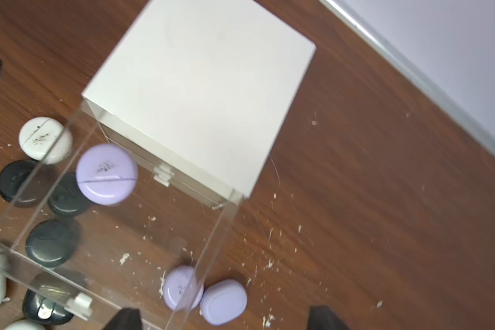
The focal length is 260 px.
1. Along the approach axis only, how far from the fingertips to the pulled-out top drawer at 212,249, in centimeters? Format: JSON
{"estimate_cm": 21.3}
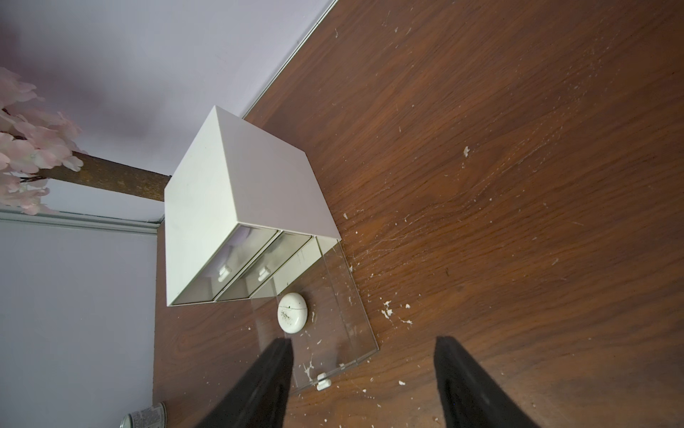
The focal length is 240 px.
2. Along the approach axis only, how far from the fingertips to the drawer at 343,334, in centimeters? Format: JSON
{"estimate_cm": 14.5}
